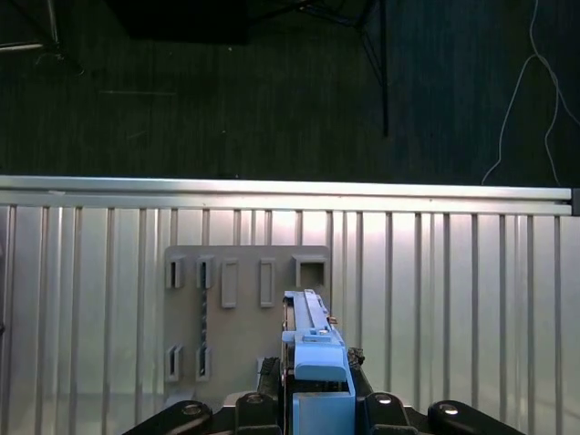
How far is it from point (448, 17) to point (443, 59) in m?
0.17

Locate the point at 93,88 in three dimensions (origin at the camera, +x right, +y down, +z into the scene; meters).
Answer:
(-0.678, -0.444, 1.241)

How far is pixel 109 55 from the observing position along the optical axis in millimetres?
1248

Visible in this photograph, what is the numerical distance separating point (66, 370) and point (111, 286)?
0.381ft

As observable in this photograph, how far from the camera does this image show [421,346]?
1.551 feet

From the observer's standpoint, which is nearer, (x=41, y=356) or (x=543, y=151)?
(x=41, y=356)

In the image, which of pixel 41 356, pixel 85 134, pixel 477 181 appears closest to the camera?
pixel 41 356

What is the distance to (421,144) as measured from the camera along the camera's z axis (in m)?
1.33

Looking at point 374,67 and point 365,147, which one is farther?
point 365,147

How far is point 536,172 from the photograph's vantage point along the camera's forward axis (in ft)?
4.47

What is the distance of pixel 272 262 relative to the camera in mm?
446

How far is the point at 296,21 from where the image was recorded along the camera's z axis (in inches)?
51.33

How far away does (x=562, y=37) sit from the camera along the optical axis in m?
1.40

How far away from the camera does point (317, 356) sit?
0.423ft

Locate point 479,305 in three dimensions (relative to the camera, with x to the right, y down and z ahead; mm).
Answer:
(254, 119, 481)

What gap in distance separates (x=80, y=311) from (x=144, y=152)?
90.9cm

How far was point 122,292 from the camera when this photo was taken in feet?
1.46

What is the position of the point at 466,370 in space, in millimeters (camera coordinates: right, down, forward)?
(236, 204, 476)

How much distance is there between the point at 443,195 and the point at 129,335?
17.46 inches

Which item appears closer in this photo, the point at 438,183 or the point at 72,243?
the point at 72,243

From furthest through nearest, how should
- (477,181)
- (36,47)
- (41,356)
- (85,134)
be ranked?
(477,181) > (85,134) > (36,47) > (41,356)

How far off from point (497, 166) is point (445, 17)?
59.3 centimetres

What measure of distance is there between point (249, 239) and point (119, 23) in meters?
1.19
